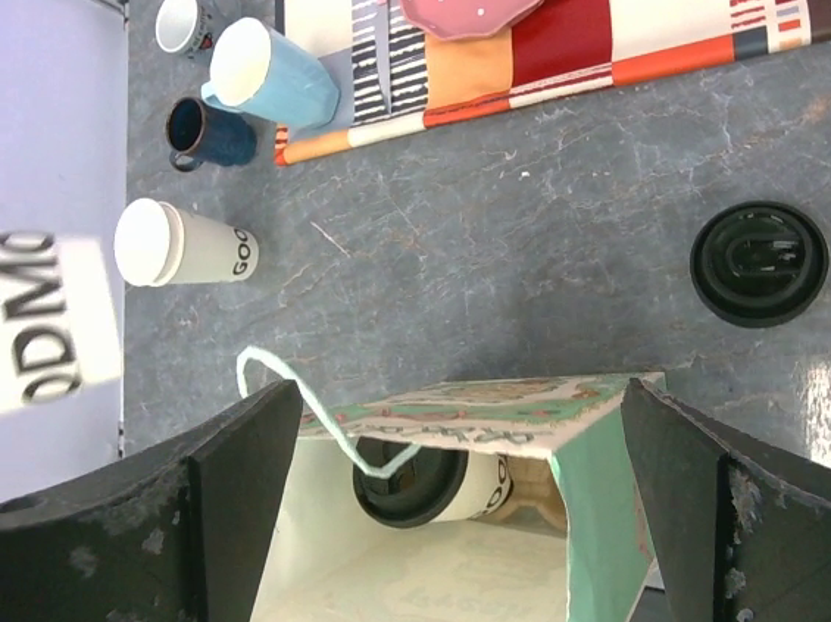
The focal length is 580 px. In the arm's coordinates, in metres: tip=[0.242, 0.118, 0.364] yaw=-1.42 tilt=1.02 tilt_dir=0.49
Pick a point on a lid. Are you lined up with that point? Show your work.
Lid: at (759, 261)
Where the gripper would land, going straight down: (675, 360)
Error right in the image ≈ 0.064 m
Error up in the image ≈ 0.070 m
Image right, in the arm's axes = (cos(yaw), sin(yaw)) = (cos(-1.42), sin(-1.42)) = (0.150, -0.989)
Image up, in the arm's axes = (-sin(yaw), cos(yaw)) = (0.989, 0.150)
Move = error right * image right + error up * image up = 0.064 * (0.150, -0.989) + 0.070 * (0.989, 0.150) = (0.079, -0.053) m
Goal = tip + move = (0.242, 0.118) + (0.079, -0.053) = (0.321, 0.065) m
Length of the move = sqrt(0.079^2 + (-0.053)^2) = 0.095 m
Lined up (within 0.02 m)? 0.095 >= 0.02, so no
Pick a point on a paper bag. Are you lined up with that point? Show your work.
Paper bag: at (355, 588)
Where the gripper would land, going straight down: (675, 360)
Error right in the image ≈ -0.175 m
Error up in the image ≈ -0.146 m
Image right, in the arm's axes = (cos(yaw), sin(yaw)) = (cos(-1.42), sin(-1.42)) = (0.150, -0.989)
Image up, in the arm's axes = (-sin(yaw), cos(yaw)) = (0.989, 0.150)
Move = error right * image right + error up * image up = -0.175 * (0.150, -0.989) + (-0.146) * (0.989, 0.150) = (-0.171, 0.151) m
Goal = tip + move = (0.242, 0.118) + (-0.171, 0.151) = (0.071, 0.269) m
Length of the move = sqrt((-0.171)^2 + 0.151^2) = 0.228 m
Lined up (within 0.02 m)? 0.228 >= 0.02, so no
